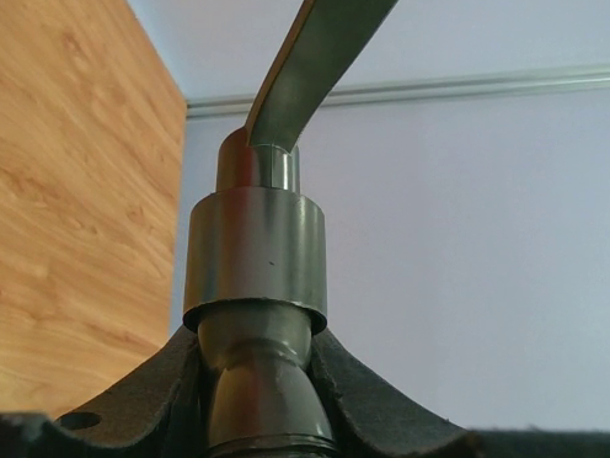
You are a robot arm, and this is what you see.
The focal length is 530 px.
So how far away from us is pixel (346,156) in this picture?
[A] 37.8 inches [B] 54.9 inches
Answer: A
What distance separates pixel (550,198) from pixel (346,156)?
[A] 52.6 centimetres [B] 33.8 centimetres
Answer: B
